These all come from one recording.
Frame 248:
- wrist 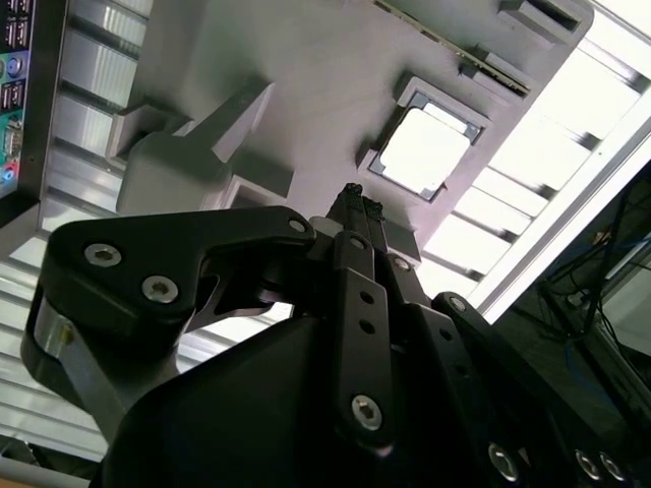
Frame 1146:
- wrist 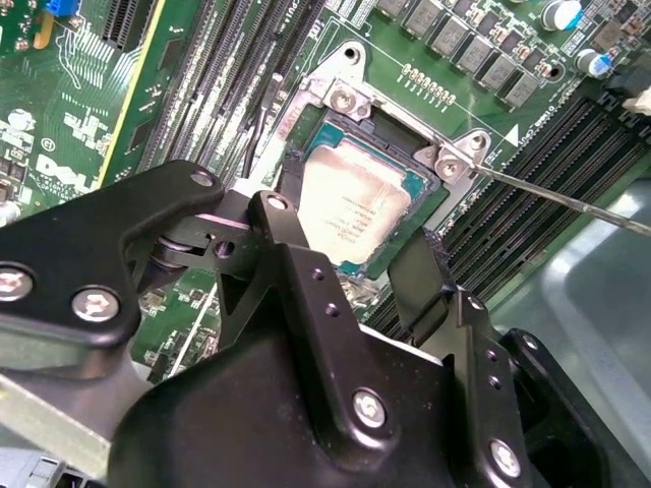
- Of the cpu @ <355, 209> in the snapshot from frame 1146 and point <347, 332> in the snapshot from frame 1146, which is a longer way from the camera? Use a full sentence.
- Depth comparison of the cpu @ <355, 209> in the snapshot from frame 1146 and point <347, 332> in the snapshot from frame 1146: the farther is the cpu @ <355, 209> in the snapshot from frame 1146.
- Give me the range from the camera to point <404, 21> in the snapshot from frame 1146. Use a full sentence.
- The depth of point <404, 21> in the snapshot from frame 1146 is 0.126 m.
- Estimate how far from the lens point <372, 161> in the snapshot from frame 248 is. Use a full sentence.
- From the look of it, point <372, 161> in the snapshot from frame 248 is 0.248 m from the camera.
